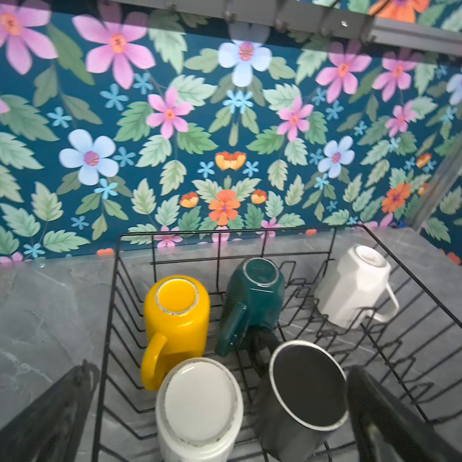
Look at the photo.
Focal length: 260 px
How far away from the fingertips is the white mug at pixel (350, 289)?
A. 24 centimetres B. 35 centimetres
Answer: B
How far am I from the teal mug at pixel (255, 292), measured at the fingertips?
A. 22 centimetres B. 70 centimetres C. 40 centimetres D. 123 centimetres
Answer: A
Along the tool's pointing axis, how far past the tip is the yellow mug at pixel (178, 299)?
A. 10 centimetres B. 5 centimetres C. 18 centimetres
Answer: C
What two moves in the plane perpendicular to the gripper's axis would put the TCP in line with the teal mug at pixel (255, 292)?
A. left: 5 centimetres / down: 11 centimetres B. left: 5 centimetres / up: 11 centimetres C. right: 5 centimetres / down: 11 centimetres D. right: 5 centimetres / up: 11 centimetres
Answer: C
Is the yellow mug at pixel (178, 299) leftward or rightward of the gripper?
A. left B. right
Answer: A
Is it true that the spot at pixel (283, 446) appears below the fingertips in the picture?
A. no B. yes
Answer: B
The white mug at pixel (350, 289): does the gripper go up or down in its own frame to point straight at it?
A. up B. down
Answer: B
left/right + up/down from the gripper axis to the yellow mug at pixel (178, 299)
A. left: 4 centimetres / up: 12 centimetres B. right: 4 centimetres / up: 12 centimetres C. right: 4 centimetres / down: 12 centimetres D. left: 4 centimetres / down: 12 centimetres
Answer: D
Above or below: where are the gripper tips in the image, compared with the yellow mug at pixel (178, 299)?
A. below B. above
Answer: A
